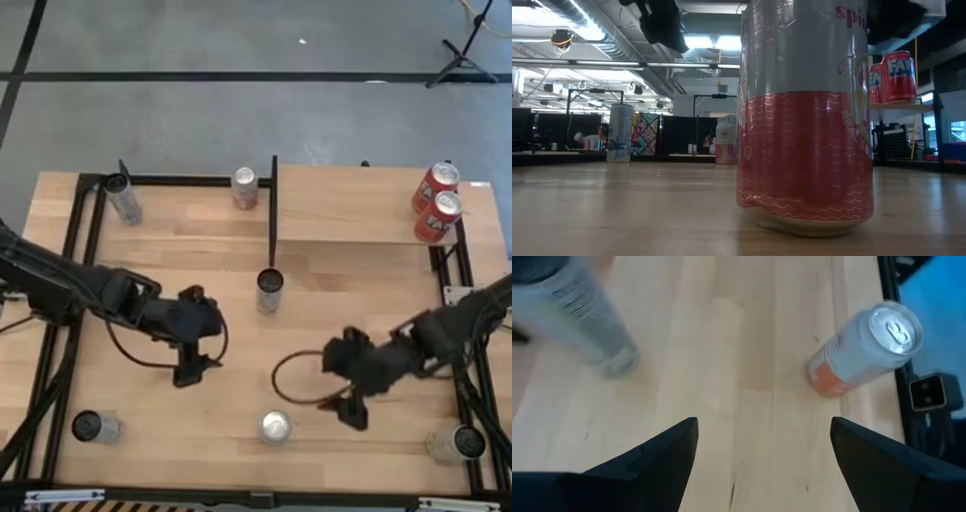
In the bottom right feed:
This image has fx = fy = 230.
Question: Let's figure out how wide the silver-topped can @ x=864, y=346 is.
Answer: 62 mm

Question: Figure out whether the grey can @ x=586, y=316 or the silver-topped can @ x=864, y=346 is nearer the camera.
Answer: The grey can

